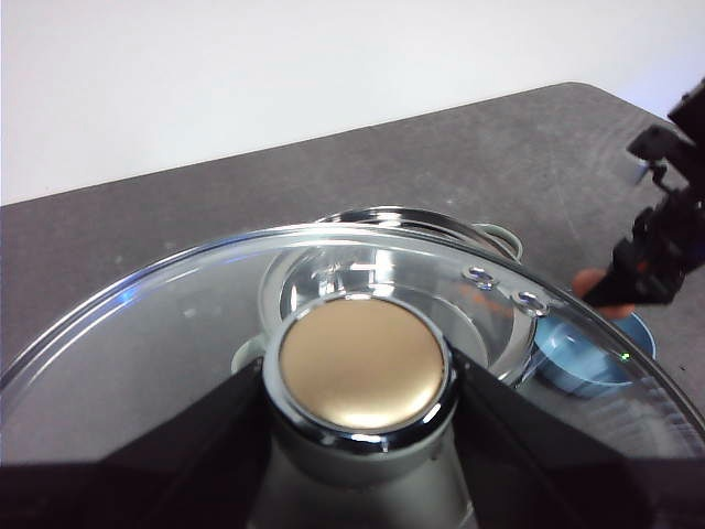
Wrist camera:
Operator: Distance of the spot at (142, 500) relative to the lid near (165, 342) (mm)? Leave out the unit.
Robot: 121
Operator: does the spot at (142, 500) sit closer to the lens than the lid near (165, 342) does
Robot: yep
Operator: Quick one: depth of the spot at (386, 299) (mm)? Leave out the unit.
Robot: 117
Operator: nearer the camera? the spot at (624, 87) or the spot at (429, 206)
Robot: spot at (429, 206)
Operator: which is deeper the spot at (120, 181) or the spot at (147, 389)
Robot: spot at (120, 181)
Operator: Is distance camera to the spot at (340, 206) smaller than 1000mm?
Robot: yep
